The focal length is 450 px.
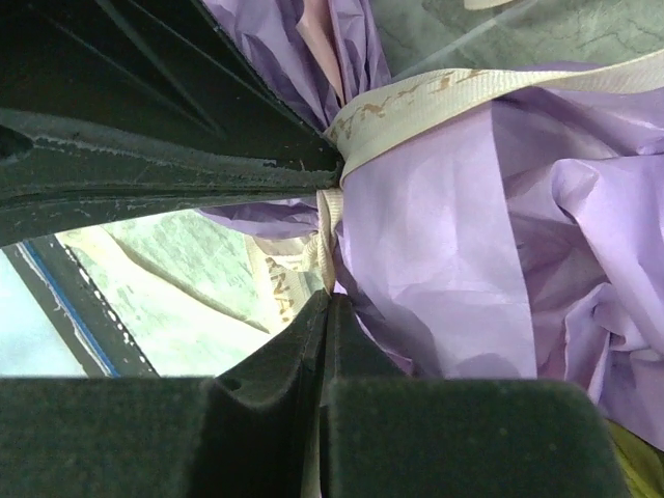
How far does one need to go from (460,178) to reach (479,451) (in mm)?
67

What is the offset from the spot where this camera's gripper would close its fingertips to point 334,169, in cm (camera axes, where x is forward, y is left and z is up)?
(-3.0, -0.2, 3.9)

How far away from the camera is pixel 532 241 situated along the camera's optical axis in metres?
0.108

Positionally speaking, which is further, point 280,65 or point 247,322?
point 247,322

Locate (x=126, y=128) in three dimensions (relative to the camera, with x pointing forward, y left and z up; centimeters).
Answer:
(8.9, 4.0, 2.4)

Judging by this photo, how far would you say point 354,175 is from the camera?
11.3 centimetres

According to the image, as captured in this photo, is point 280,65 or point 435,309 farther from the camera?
point 280,65

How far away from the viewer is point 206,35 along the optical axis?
10.9cm

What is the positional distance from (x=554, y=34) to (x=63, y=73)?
0.401ft

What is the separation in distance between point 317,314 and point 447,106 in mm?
62

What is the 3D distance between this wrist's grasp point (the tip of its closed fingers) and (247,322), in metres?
0.119

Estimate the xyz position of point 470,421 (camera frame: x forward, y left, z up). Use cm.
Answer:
(3.1, -1.0, -1.2)

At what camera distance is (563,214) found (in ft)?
0.321

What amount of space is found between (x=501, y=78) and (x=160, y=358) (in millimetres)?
321

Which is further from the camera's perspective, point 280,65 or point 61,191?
point 280,65

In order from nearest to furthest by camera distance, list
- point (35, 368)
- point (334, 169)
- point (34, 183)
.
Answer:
point (34, 183) → point (334, 169) → point (35, 368)

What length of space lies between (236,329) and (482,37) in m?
0.200

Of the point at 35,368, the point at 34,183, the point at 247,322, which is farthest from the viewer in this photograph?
the point at 35,368

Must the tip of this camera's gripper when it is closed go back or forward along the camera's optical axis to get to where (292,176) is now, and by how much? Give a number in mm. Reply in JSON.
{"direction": "back", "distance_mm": 37}

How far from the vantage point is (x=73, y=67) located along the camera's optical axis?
8.9 centimetres

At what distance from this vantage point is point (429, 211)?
0.093 m

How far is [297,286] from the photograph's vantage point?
218 mm

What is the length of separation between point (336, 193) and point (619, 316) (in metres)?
0.077

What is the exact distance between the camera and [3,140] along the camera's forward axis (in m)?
0.069

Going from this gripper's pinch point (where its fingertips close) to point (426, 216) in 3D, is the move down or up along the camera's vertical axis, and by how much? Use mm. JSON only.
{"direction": "up", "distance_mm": 25}

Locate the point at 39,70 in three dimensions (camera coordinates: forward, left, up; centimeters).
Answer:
(8.5, 5.4, 3.3)

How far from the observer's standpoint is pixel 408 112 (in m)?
0.099
